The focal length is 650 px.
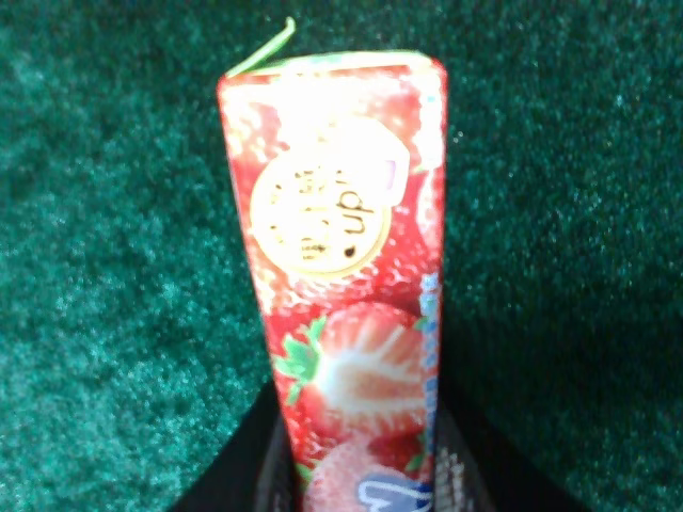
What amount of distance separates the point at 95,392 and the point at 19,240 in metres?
0.03

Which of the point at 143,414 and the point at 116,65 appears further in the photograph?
the point at 143,414

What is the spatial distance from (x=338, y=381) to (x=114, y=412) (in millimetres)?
50

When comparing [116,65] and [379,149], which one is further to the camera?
[116,65]

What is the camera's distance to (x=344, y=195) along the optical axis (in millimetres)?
78

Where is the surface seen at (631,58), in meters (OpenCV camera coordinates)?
(0.044, -0.031, 0.101)

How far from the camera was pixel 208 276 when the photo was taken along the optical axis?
0.364 ft

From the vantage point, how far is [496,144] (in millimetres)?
105

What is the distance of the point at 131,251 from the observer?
10.9 centimetres

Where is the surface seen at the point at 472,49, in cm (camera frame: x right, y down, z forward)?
(1.9, -3.1, 9.9)

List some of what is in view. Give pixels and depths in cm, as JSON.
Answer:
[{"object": "pack", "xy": [343, 266], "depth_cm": 8.3}]

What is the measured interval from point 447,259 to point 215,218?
4.0cm

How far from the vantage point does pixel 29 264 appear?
0.357 feet

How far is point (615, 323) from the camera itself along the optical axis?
0.12 meters

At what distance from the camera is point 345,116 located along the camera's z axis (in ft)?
0.24

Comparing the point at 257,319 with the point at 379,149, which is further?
the point at 257,319

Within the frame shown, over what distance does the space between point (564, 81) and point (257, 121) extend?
53 millimetres

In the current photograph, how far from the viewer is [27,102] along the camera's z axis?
0.10 metres
